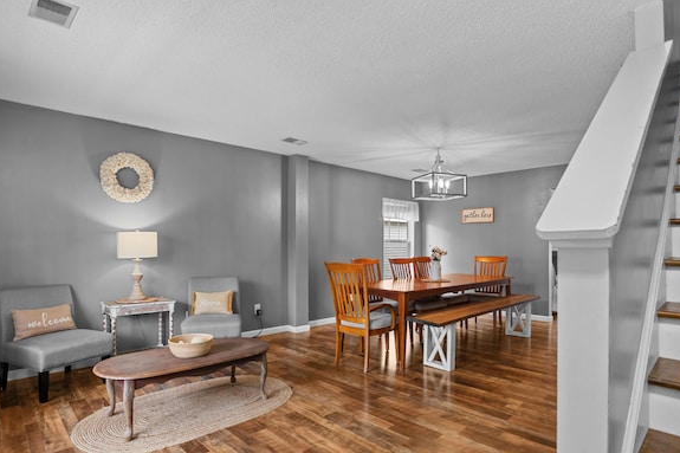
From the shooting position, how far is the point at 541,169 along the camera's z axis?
251 inches

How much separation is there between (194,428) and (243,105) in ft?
8.88

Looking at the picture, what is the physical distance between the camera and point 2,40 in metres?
2.57

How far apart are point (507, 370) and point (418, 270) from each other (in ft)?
7.35

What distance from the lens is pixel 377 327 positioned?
3.84 m

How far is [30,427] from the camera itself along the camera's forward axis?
2.64 m

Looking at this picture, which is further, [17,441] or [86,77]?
[86,77]

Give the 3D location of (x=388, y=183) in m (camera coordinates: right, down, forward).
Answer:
(0.91, -0.79, 7.29)

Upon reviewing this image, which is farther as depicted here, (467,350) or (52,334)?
(467,350)

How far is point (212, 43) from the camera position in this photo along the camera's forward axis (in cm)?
259

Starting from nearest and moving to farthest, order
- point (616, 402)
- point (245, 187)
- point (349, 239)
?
point (616, 402)
point (245, 187)
point (349, 239)

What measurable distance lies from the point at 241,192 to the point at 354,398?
319cm

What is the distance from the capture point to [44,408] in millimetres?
2960

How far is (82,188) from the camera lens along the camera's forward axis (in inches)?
159

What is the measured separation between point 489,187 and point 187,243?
5.15 m

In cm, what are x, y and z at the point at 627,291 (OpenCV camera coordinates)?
(88, 20, 117)

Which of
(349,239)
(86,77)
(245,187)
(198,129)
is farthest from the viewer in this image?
(349,239)

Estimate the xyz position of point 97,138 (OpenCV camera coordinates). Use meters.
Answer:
(-2.50, -0.90, 4.15)

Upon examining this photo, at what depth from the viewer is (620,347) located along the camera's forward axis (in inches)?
42.7

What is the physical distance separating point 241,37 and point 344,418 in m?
2.61

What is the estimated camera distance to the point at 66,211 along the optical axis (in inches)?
156

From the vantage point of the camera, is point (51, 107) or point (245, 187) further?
point (245, 187)

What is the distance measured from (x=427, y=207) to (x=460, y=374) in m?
4.77
